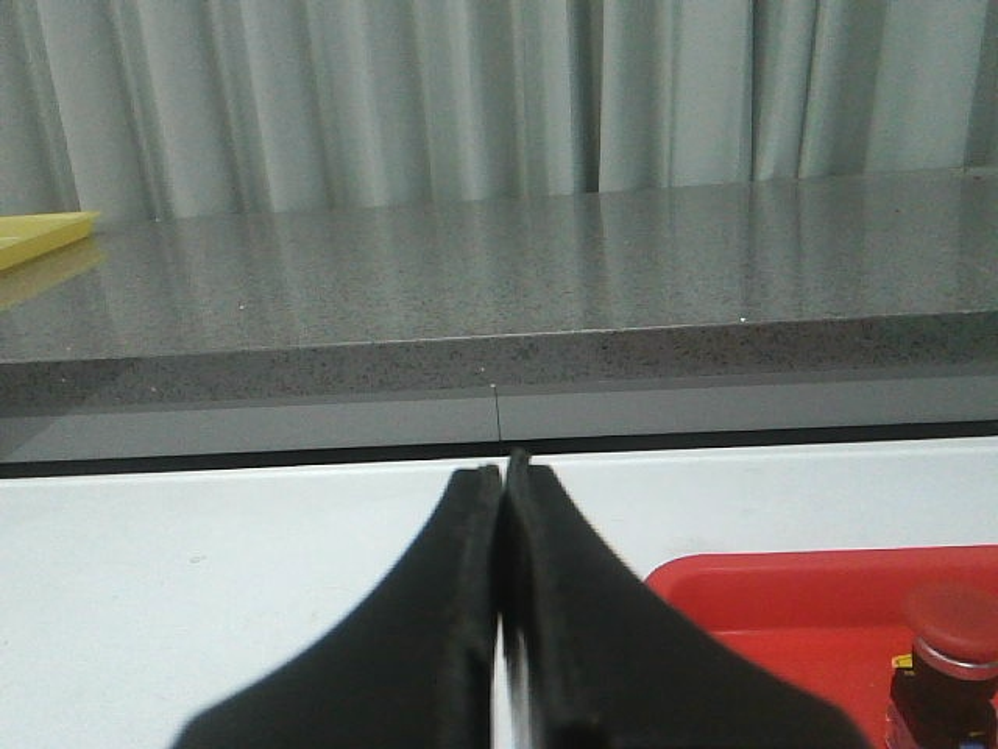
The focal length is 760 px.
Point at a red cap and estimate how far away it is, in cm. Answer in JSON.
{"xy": [951, 615], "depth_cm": 27.0}
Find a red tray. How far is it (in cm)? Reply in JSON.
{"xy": [816, 617], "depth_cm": 37.7}
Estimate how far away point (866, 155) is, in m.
1.123
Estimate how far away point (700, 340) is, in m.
0.531
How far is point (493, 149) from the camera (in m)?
1.116
